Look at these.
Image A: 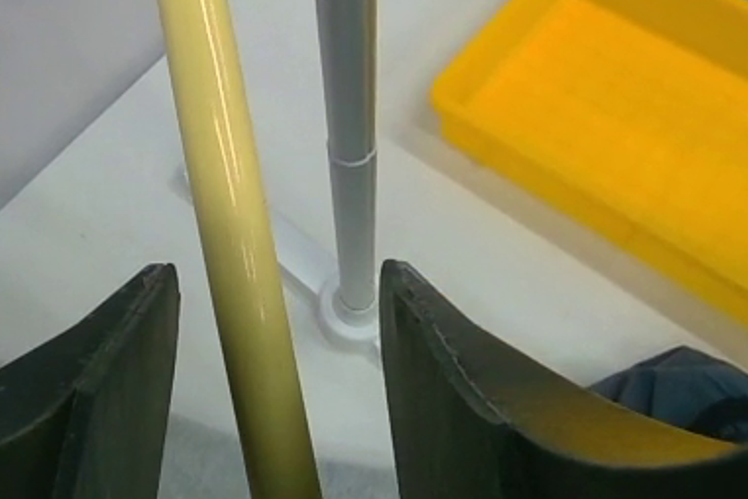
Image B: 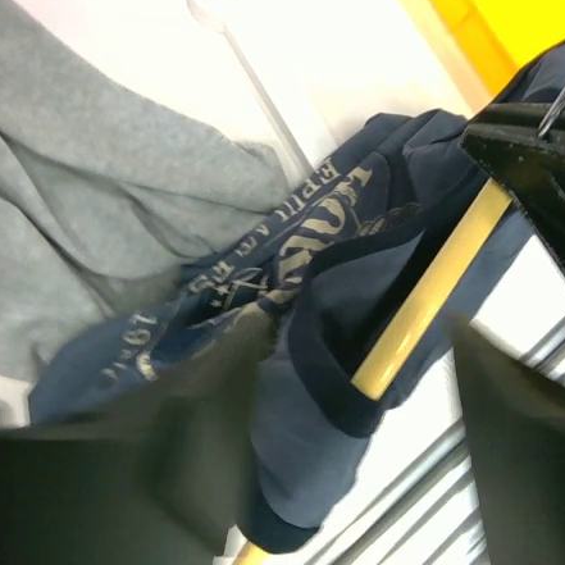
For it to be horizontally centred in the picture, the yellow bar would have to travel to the left.
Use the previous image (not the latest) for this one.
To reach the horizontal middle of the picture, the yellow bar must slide right.
